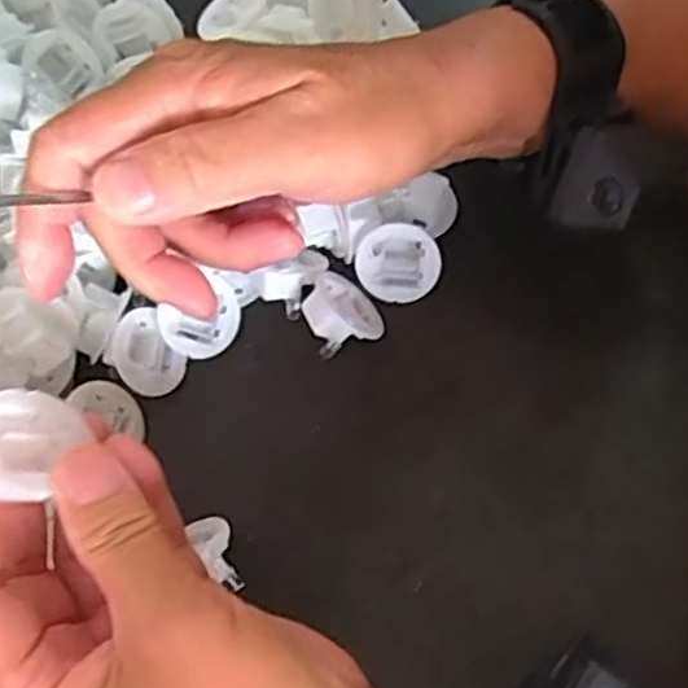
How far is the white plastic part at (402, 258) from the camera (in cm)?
33.1
